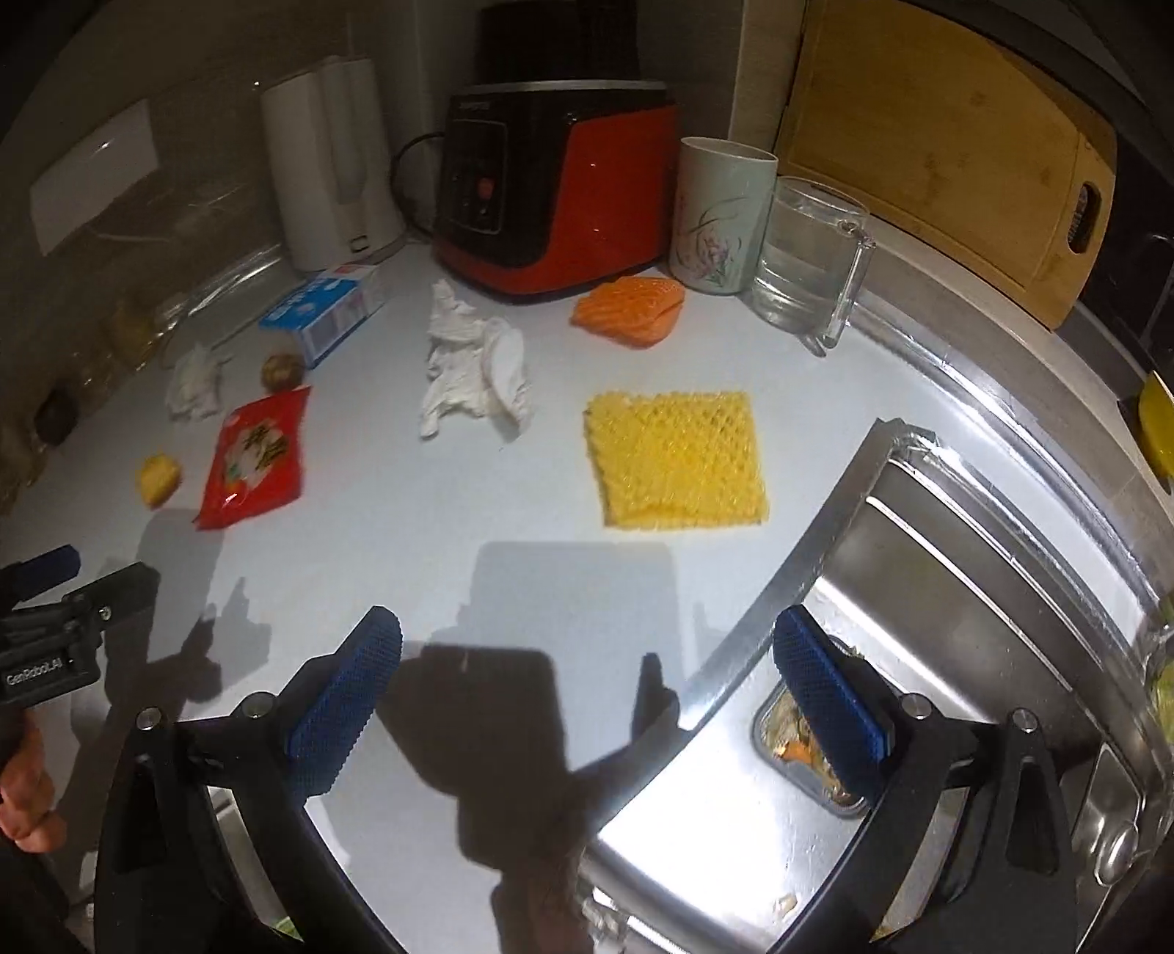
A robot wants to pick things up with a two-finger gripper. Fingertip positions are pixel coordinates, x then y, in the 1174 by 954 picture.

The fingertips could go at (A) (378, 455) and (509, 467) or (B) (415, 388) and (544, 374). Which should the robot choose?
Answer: B

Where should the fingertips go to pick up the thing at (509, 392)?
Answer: [[421, 395], [533, 365]]

